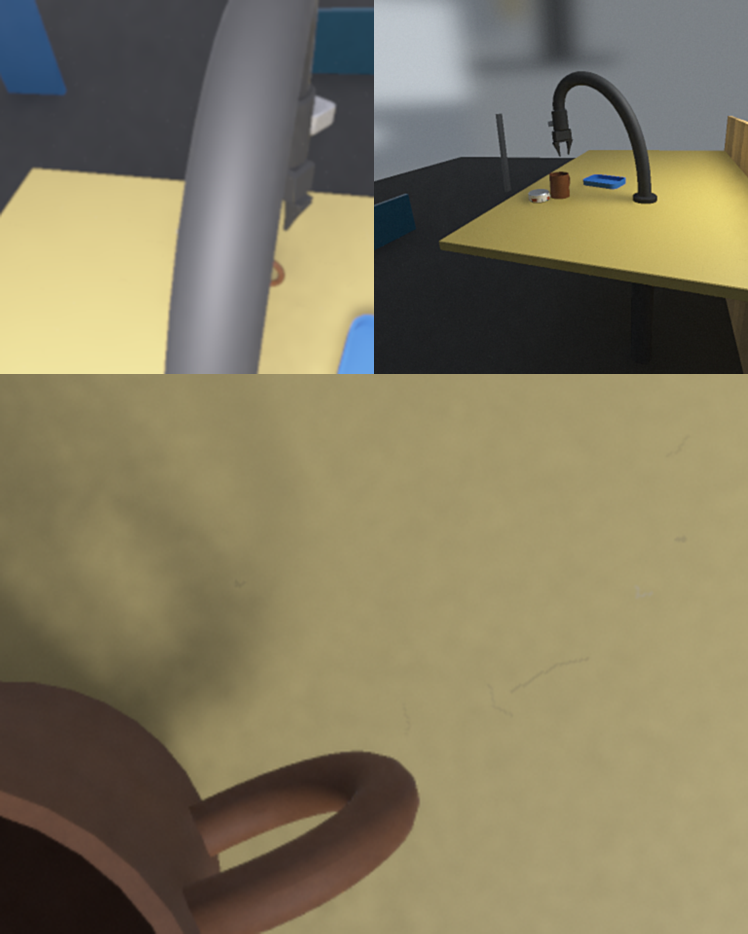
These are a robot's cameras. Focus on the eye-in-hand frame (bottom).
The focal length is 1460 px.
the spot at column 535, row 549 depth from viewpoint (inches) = 11
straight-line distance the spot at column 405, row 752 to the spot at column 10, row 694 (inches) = 3
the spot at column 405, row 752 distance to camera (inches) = 11
